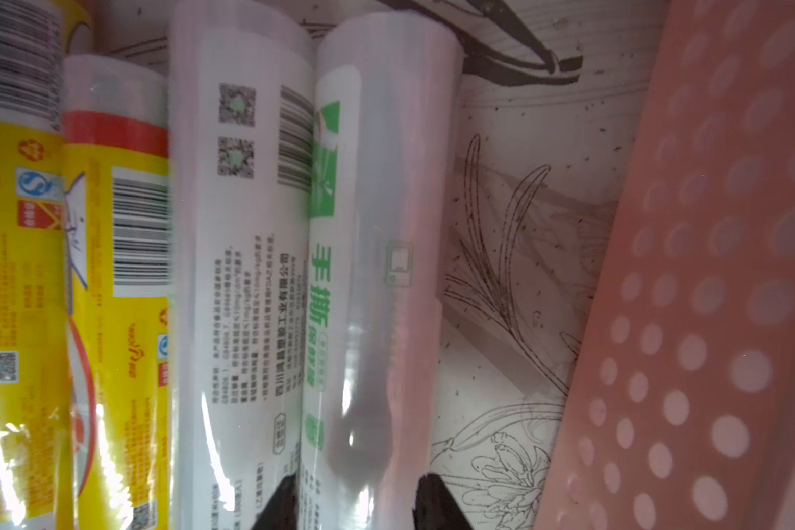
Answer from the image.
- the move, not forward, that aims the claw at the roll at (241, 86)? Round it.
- 3 centimetres to the left, then 10 centimetres up
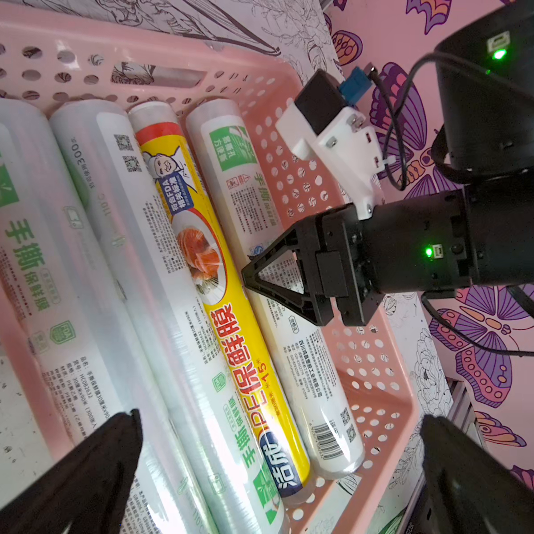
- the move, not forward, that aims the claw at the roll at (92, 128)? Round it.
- 11 centimetres to the left, then 7 centimetres up
